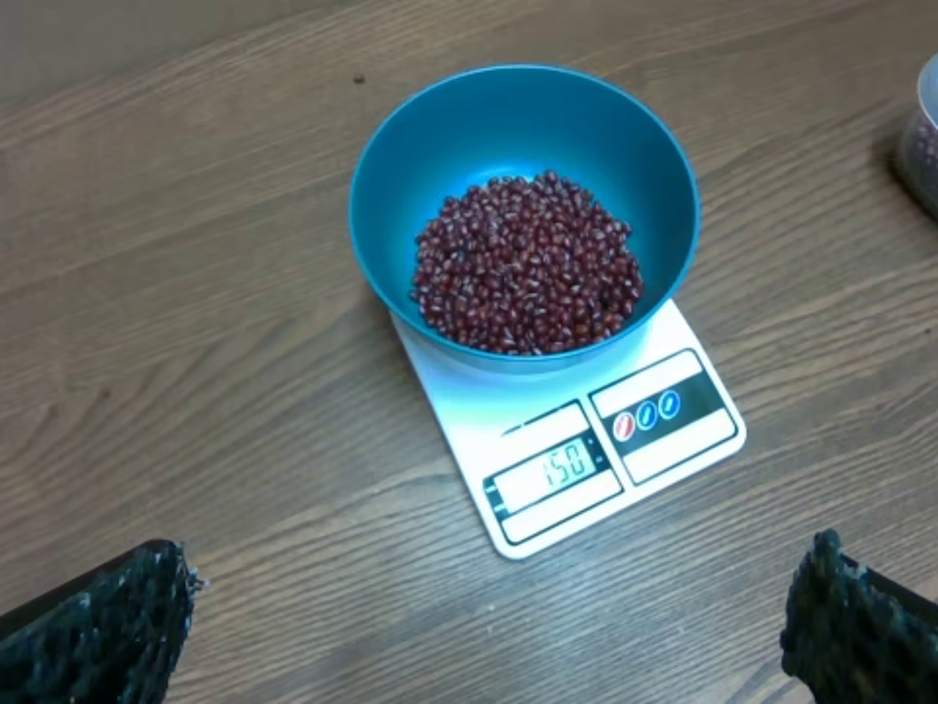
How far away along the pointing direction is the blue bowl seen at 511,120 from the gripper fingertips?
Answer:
30.8 centimetres
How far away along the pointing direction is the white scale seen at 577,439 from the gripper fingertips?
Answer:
21.8 centimetres
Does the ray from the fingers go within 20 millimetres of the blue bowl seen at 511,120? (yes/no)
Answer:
no
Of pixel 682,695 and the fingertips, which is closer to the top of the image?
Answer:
the fingertips
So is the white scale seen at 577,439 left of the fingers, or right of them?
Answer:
right
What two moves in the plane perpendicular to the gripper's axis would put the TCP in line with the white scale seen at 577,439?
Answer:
4.2 centimetres right, 12.1 centimetres down
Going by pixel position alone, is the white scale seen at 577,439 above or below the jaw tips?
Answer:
above
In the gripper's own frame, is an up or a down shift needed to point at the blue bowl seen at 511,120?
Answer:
up
